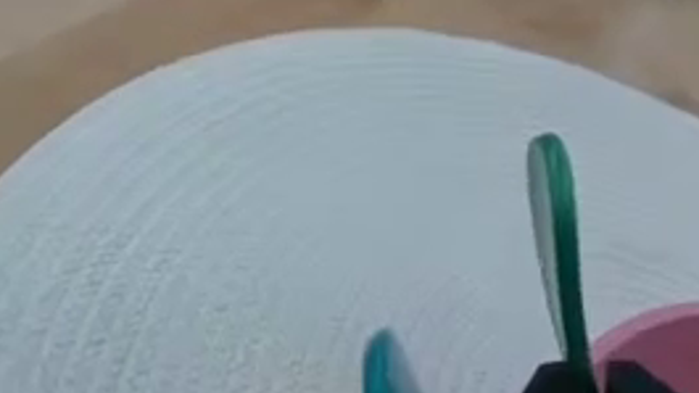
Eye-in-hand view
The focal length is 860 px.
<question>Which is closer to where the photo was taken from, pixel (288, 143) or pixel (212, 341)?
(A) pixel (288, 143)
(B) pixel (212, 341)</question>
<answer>B</answer>
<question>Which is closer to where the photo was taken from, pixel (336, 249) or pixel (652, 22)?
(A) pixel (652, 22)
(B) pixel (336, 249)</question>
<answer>B</answer>
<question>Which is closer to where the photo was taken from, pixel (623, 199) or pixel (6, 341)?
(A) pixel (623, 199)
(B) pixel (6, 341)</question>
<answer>B</answer>
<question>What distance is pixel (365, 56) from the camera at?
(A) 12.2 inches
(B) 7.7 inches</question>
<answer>A</answer>
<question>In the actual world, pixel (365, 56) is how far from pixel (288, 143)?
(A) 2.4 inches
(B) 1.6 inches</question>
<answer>A</answer>
